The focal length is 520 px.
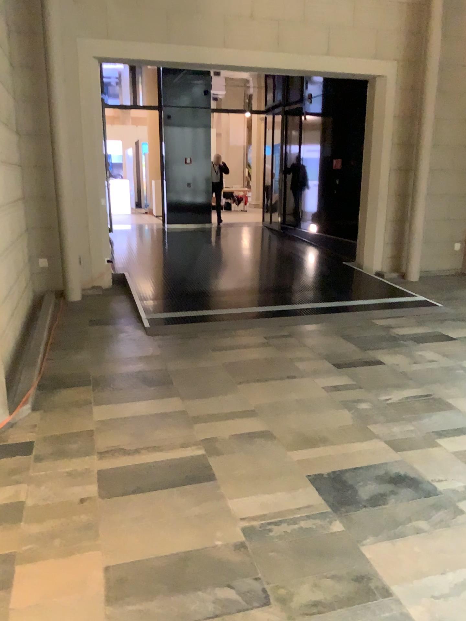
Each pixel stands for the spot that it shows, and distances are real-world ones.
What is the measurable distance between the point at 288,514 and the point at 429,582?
65cm

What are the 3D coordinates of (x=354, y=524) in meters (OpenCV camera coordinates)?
(0.54, 0.97, 2.33)

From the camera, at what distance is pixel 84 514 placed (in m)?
2.40

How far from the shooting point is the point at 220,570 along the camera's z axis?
2053mm

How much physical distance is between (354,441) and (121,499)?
1.38 m

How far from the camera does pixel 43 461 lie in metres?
2.85

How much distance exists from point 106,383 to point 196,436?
1.07 metres

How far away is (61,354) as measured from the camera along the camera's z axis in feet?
14.5

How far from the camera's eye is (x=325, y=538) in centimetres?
224

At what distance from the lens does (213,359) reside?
14.6ft

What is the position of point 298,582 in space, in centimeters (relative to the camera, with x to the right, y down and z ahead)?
(25, 106, 199)

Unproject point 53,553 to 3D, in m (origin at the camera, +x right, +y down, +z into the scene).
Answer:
(-0.75, 1.02, 2.15)

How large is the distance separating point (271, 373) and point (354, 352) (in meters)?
0.93

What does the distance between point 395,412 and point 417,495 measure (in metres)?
0.95

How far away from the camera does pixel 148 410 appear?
3.47m

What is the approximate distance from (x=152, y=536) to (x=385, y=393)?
6.95ft

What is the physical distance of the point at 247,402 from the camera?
3.59 meters

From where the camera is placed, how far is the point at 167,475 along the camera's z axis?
8.91 feet
